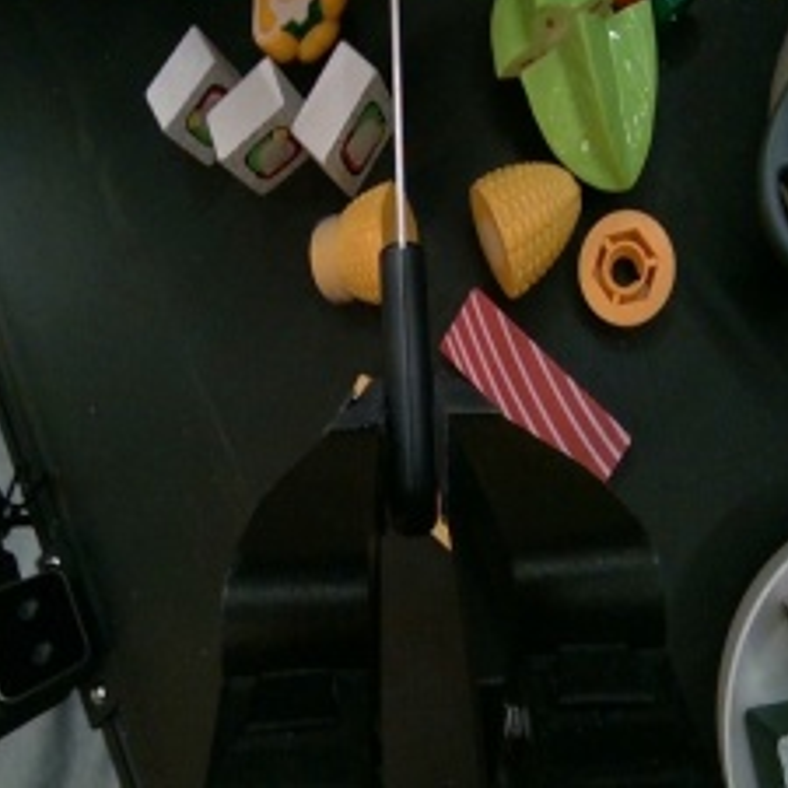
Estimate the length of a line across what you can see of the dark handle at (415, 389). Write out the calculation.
Real span ≈ 1.0 cm
Edge pixels: (388, 390), (433, 389)
Span in the image = √((433 - 388)² + (390 - 389)²) = 45 px
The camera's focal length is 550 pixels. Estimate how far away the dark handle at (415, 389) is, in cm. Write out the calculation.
Depth = focal length · real span / span in the image = 550 · 1.0 / 45 = 12.2 cm
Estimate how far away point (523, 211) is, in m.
0.208
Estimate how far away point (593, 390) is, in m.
0.221
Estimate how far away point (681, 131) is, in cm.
22.3
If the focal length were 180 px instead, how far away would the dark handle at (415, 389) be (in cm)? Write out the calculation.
Depth = focal length · real span / span in the image = 180 · 1.0 / 45 = 4.0 cm
